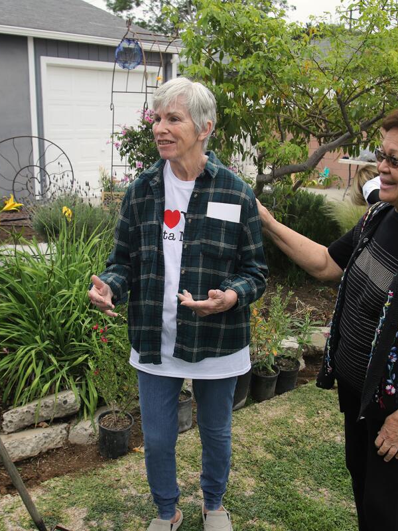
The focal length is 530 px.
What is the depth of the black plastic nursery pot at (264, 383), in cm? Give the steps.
Opposite edges: (258, 370), (258, 402)
Actual size ≈ 22.1 cm
Apparent size = 402 - 370 = 32 px
Distance from the camera = focal length * actual size / apparent size = 530 * 22.1 / 32 = 366.0 cm
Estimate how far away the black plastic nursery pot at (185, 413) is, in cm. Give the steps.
Opposite edges: (185, 389), (186, 431)
Actual size ≈ 26.5 cm
Apparent size = sqrt((186 - 185)^2 + (431 - 389)^2) = 42 px
Distance from the camera = focal length * actual size / apparent size = 530 * 26.5 / 42 = 334.4 cm
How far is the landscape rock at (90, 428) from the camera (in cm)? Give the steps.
Opposite edges: (100, 407), (83, 445)
Actual size ≈ 25.4 cm
Apparent size = sqrt((100 - 83)^2 + (445 - 407)^2) = 42 px
Distance from the camera = focal length * actual size / apparent size = 530 * 25.4 / 42 = 320.5 cm
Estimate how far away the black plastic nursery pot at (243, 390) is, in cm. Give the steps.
Opposite edges: (245, 373), (238, 409)
Actual size ≈ 25.3 cm
Apparent size = sqrt((245 - 238)^2 + (409 - 373)^2) = 37 px
Distance from the camera = focal length * actual size / apparent size = 530 * 25.3 / 37 = 362.4 cm
